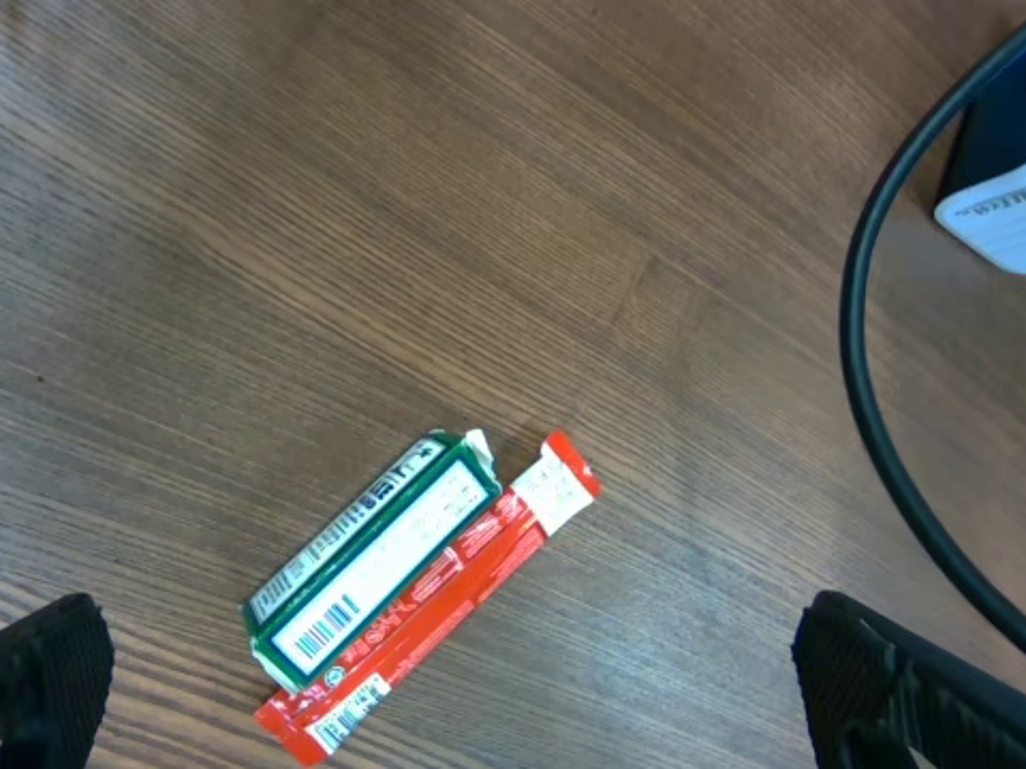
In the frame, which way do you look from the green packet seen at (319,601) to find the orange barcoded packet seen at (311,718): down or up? down
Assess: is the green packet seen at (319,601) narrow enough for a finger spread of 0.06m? yes
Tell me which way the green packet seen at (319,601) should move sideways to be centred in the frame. right
